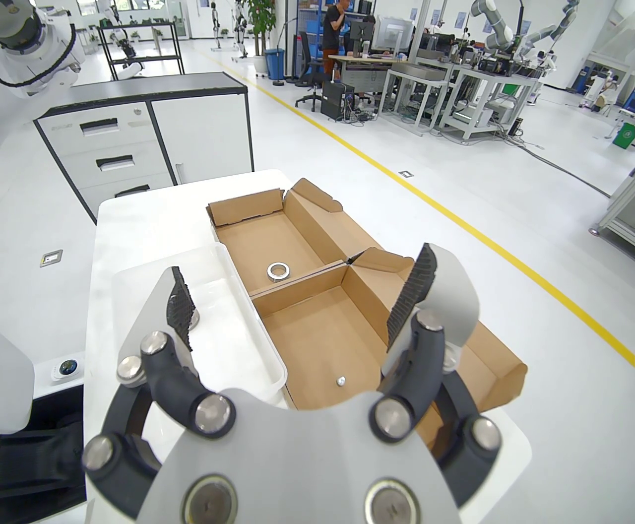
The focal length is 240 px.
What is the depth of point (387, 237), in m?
1.706
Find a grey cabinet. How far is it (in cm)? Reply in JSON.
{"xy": [148, 128], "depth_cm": 91.7}
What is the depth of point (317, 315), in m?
0.483
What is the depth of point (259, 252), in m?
0.596
